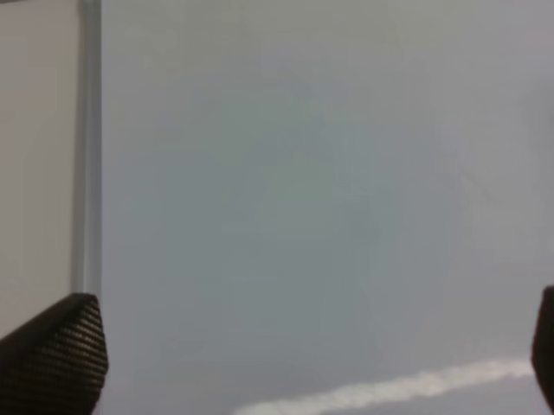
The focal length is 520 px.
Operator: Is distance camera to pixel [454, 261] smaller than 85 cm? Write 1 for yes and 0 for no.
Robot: 1
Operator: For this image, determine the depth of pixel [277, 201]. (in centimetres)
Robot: 43.7 cm
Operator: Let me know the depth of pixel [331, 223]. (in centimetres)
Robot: 42.7 cm
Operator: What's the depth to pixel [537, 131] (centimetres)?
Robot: 45.5 cm
